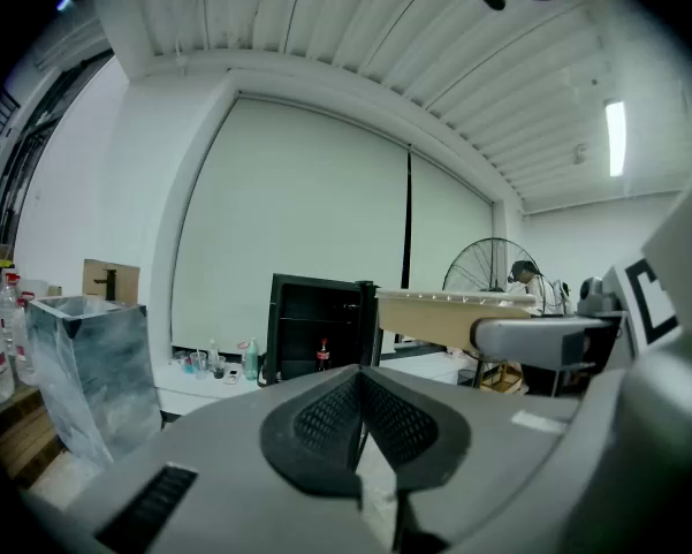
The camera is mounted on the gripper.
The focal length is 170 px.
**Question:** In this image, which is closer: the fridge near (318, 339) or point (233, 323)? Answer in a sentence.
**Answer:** Of the two, the fridge near (318, 339) and point (233, 323), the one nearest the camera is the fridge near (318, 339).

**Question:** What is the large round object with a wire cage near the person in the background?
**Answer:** It is a large fan.

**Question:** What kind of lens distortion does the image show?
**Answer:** Fisheye, with curved lines

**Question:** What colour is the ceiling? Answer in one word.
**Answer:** White

